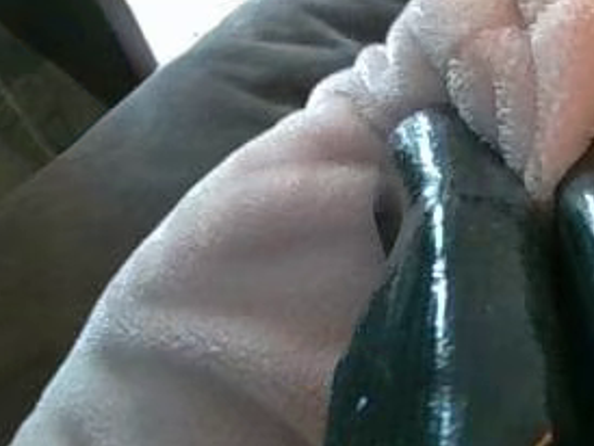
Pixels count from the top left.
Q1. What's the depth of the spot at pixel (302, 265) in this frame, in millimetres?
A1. 113

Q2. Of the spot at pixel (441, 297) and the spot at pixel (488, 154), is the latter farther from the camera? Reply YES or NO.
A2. YES

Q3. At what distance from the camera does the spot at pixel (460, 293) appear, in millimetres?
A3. 63

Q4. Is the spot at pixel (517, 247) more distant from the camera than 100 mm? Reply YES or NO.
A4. NO

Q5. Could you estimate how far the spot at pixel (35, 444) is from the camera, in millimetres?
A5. 128

